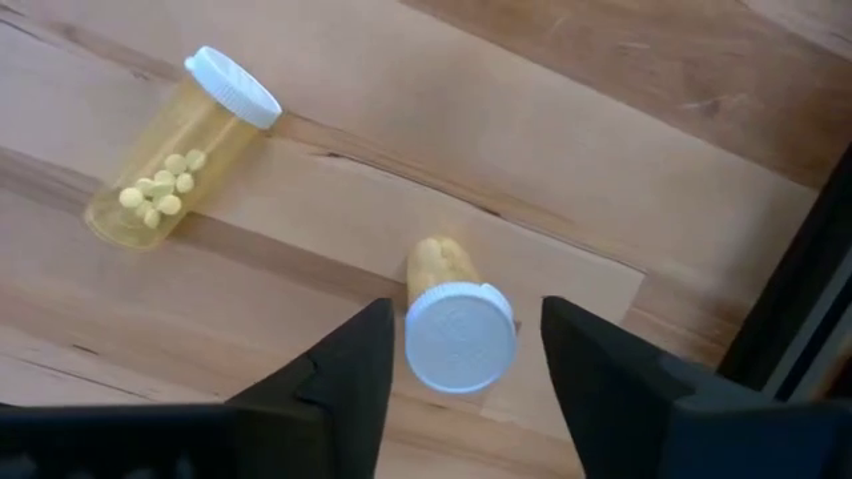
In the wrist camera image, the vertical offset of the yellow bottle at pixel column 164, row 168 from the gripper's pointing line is 1.1 inches up.
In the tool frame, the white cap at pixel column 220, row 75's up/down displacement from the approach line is 2.2 inches up.
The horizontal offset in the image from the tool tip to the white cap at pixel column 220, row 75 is 2.7 inches left.
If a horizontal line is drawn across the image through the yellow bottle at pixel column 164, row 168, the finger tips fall below it.
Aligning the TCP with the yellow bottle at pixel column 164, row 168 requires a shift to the left.
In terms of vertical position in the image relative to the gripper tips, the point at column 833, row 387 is further down.
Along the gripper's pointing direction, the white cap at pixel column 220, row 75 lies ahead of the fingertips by 1.1 inches.
